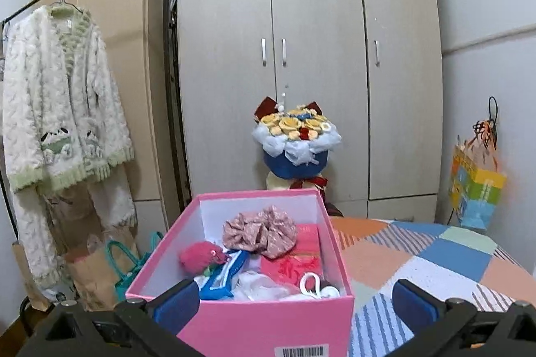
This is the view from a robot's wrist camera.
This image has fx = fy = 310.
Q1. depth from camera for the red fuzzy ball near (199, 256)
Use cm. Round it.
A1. 39 cm

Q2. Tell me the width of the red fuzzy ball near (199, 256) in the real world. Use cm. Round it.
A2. 4 cm

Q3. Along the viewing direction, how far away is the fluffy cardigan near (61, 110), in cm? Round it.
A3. 73 cm

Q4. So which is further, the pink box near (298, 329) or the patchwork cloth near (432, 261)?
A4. The patchwork cloth

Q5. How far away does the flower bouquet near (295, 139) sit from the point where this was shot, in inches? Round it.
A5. 34 in

